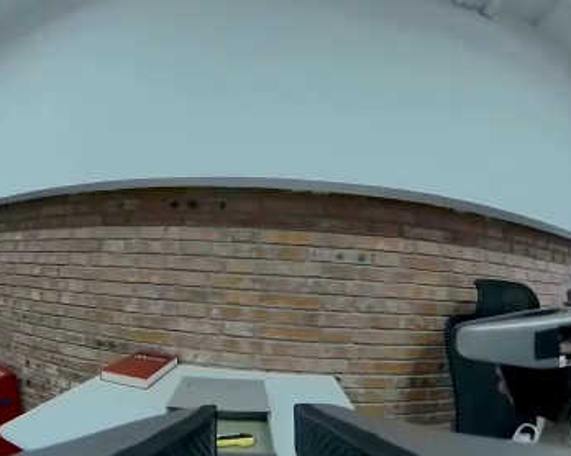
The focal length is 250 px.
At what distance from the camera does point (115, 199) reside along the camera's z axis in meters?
0.89

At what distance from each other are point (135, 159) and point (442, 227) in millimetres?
1173

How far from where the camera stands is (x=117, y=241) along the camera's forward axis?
0.85 m

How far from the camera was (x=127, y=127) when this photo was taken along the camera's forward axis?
816 millimetres

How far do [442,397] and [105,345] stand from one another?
140.2cm

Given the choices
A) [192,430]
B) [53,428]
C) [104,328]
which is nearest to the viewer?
[192,430]

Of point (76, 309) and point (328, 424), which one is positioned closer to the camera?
point (328, 424)

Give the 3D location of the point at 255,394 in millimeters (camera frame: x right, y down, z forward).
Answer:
(-67, 400, 506)

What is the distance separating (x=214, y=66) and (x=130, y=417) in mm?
1162

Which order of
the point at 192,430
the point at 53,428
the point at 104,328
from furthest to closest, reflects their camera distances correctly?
1. the point at 104,328
2. the point at 53,428
3. the point at 192,430

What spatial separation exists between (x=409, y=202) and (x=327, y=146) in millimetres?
398

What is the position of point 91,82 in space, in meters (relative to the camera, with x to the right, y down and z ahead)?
(-0.806, -0.690, 0.864)

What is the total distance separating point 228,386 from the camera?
1.764 feet

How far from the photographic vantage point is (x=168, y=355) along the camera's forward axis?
2.488ft

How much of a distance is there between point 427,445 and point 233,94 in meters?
0.99

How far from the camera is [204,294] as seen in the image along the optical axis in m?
0.83

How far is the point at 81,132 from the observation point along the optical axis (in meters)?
0.81

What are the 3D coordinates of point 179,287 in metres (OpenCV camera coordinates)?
(-0.384, 0.208, 0.827)

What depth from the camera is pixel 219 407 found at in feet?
1.39

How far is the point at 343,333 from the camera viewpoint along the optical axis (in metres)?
0.83

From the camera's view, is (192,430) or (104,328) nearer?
(192,430)

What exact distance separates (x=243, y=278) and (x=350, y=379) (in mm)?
546

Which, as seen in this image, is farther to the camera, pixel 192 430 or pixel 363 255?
pixel 363 255
